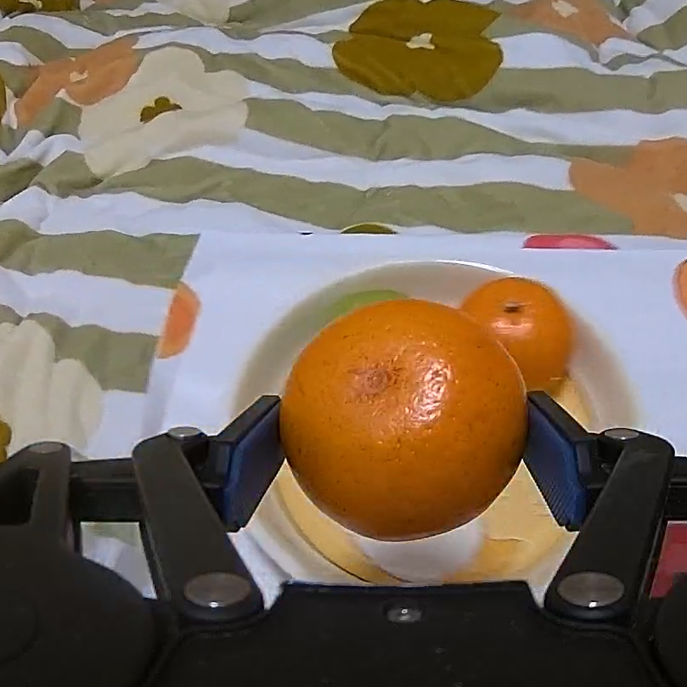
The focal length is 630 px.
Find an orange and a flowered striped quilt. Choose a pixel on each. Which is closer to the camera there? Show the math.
Orange: pixel (402, 425), depth ≈ 12.3 cm
Flowered striped quilt: pixel (30, 171), depth ≈ 76.2 cm
Depths: 12.3 < 76.2
Closer to the camera: orange
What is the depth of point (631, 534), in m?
0.072
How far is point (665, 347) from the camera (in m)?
0.353
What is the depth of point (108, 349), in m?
0.586
